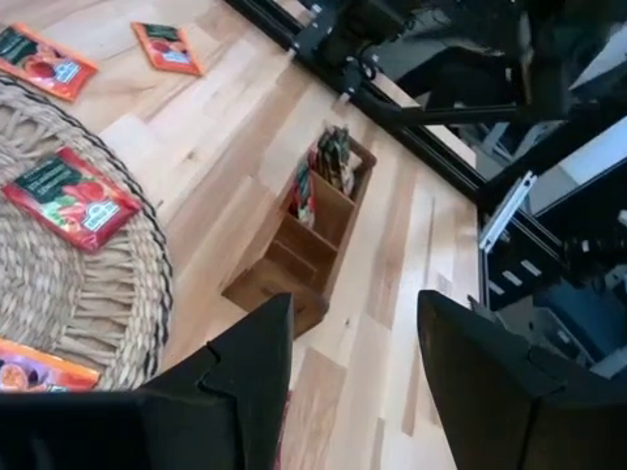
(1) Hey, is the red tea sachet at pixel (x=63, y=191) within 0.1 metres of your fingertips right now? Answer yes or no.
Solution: no
